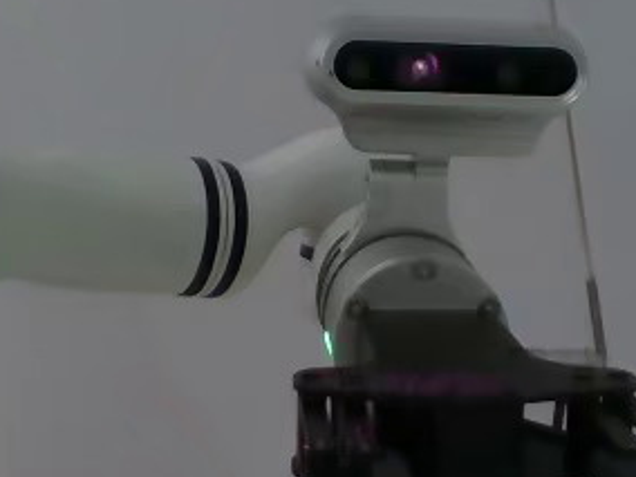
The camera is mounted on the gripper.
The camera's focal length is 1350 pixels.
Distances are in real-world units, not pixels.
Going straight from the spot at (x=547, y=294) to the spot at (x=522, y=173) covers 69 mm.
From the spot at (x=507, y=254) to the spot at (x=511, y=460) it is 344 mm.
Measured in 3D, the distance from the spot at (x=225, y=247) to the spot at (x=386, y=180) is 77 mm.
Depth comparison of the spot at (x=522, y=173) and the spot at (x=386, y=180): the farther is the spot at (x=522, y=173).
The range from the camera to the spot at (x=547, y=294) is 748 mm.
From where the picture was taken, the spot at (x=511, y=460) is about 411 mm away.
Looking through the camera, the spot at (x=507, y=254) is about 746 mm away.
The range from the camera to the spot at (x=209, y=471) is 768 mm.
